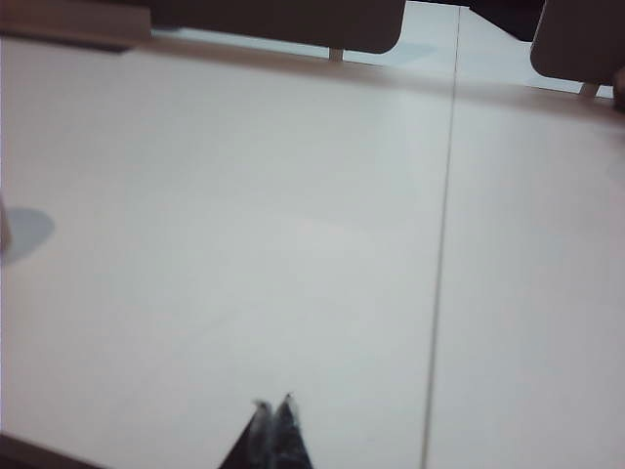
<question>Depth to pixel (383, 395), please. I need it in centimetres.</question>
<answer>23.9 centimeters</answer>
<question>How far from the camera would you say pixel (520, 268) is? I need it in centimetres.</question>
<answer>33.8 centimeters</answer>
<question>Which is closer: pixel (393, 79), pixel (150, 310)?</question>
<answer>pixel (150, 310)</answer>
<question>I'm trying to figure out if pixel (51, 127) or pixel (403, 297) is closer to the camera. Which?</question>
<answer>pixel (403, 297)</answer>
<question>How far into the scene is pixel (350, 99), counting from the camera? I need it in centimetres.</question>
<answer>61.4 centimeters</answer>
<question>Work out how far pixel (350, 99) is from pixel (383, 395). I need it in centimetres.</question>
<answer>46.4 centimeters</answer>
